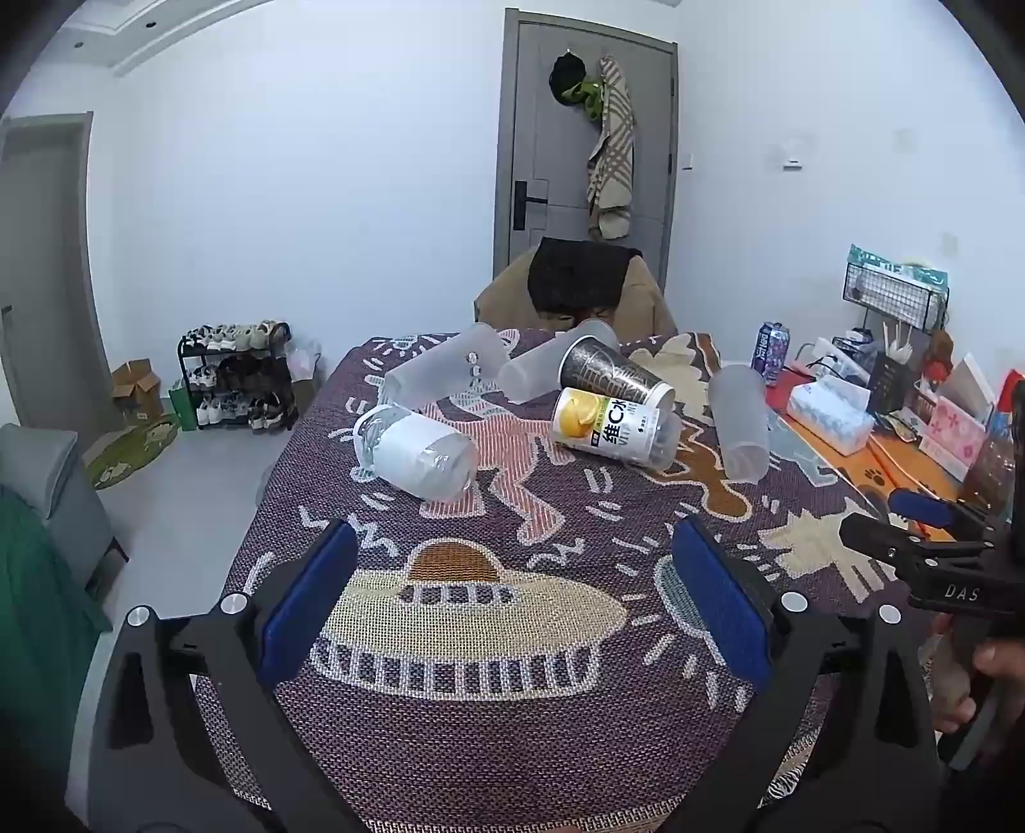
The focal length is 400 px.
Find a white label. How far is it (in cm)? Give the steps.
Pixel: (606, 426)
Edge pixels: (554, 415), (654, 436)
Apparent span = √((654 − 554)² + (436 − 415)²) = 102 px
Real span ≈ 10.4 cm
Distance from the camera = focal length × real span / apparent span = 400 × 10.4 / 102 = 40.8 cm
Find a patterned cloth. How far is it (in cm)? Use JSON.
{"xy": [514, 663], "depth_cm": 21.2}
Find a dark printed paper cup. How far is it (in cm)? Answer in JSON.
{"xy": [596, 368], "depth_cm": 47.9}
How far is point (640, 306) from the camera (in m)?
1.002
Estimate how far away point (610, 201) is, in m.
1.536
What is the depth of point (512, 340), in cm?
65.0
